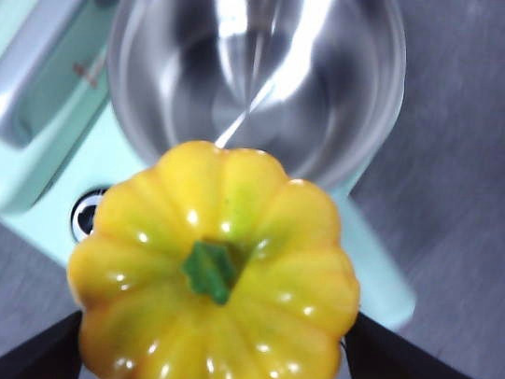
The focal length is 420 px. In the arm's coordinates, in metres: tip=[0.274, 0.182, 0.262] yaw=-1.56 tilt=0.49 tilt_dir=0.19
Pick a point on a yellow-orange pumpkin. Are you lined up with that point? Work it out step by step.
Yellow-orange pumpkin: at (216, 289)
Spot straight below the gripper: (217, 323)
Offset right in the picture: about 0.003 m
Offset up in the picture: about 0.012 m
Picture right, in the arm's axes = (cos(yaw), sin(yaw)) = (cos(-1.56), sin(-1.56)) = (0.011, -1.000)
Picture up, in the arm's axes = (-sin(yaw), cos(yaw)) = (1.000, 0.011)
Move = offset right * picture right + offset up * picture up = 0.003 * (0.011, -1.000) + 0.012 * (1.000, 0.011) = (0.012, -0.003) m
Target = tip + move = (0.274, 0.182) + (0.012, -0.003) = (0.286, 0.179) m
Distance to move = sqrt(0.012^2 + (-0.003)^2) = 0.012 m
Lined up (within 0.02 m)? 0.012 < 0.02, so yes
